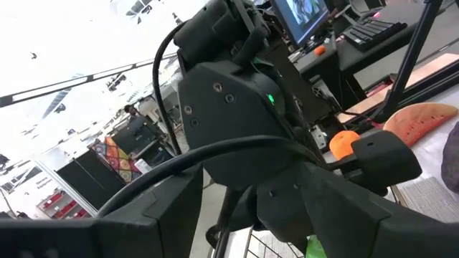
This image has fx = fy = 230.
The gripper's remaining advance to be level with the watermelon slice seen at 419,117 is 29 centimeters.
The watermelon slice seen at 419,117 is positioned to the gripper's right.
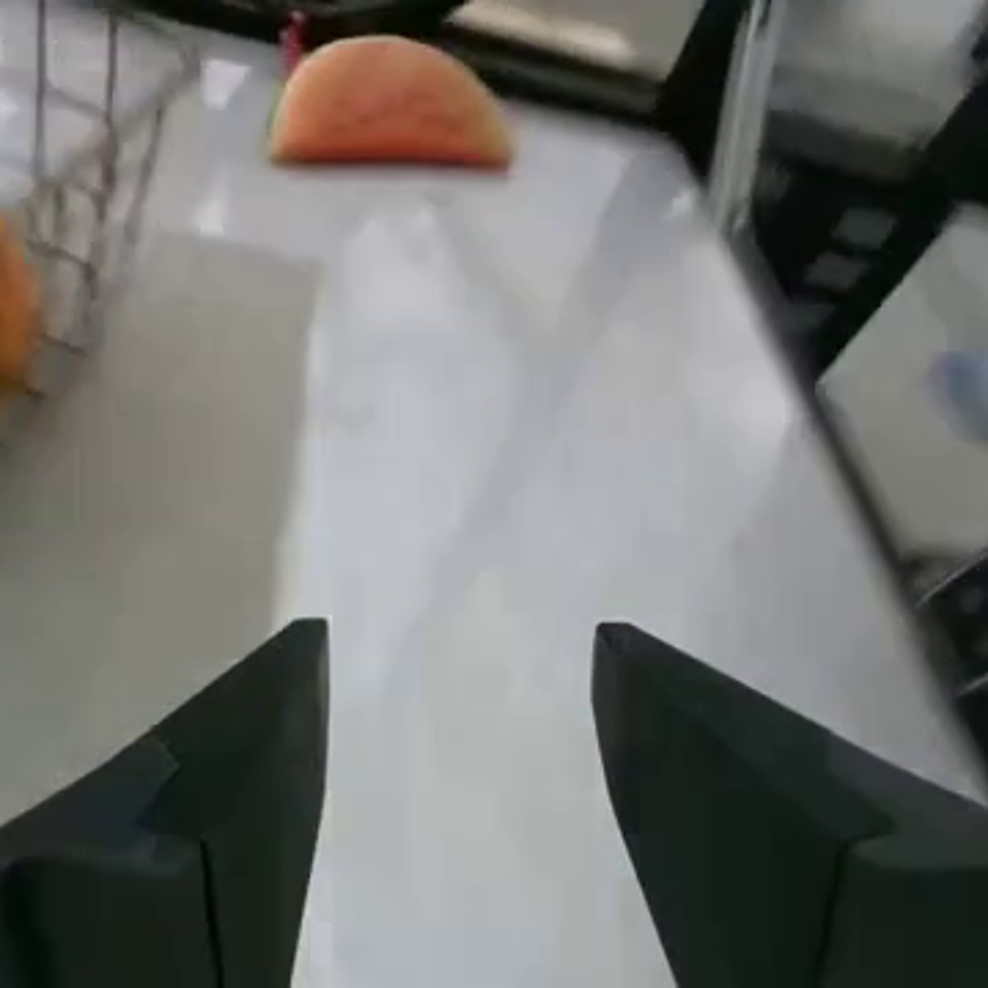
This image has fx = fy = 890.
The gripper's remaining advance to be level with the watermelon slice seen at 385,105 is 43 centimeters.
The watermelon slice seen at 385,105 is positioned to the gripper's left.
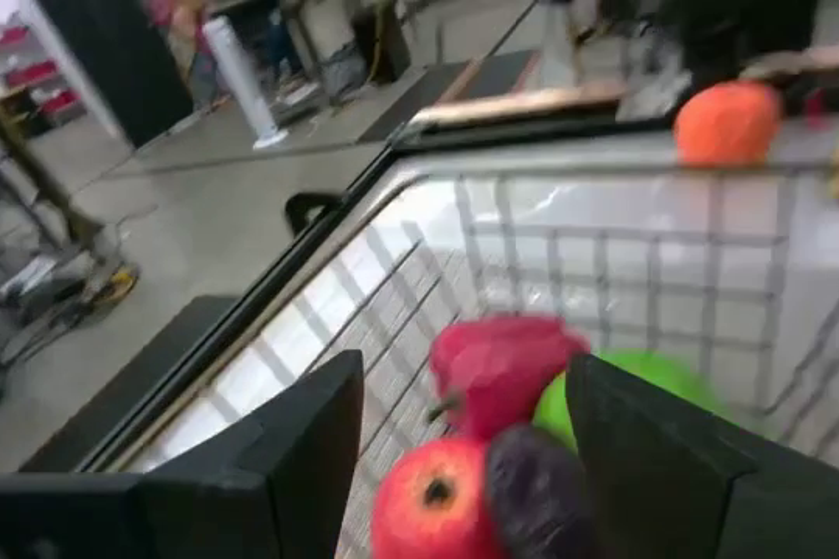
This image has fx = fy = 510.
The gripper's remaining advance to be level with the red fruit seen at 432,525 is 5 centimeters.
